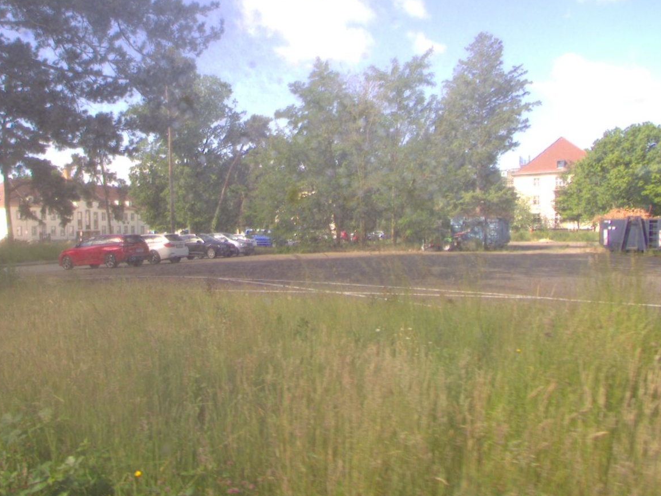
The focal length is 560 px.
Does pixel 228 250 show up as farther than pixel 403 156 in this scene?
Yes

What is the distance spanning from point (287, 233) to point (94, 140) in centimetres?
1475

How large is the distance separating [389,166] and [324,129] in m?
3.91

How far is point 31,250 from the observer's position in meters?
32.4

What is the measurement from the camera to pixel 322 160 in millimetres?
34756

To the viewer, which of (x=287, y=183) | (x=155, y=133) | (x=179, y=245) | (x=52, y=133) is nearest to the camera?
(x=52, y=133)

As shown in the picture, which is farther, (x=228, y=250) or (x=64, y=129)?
(x=228, y=250)

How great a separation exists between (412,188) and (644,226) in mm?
10739

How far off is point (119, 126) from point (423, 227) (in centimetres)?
1819

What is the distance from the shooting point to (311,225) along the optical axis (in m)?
29.4

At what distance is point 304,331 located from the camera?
5.07 m

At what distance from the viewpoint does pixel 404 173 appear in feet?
91.7

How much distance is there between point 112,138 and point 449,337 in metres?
15.6

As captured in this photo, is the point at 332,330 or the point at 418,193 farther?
the point at 418,193

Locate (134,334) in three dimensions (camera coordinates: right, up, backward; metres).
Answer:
(-1.87, -0.80, -5.15)

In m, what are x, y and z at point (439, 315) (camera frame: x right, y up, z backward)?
(1.10, -0.67, -6.00)

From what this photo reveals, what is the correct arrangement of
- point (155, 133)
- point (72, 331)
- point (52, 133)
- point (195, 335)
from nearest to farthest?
point (72, 331) < point (195, 335) < point (52, 133) < point (155, 133)

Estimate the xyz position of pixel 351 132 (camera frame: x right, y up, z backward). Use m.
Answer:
(1.19, 6.91, -35.32)

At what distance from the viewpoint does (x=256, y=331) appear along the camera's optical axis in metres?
5.04

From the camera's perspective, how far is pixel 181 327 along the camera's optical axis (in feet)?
18.7

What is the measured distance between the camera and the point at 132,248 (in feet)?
74.7

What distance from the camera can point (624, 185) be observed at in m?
69.3

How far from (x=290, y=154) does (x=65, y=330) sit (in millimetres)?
25439
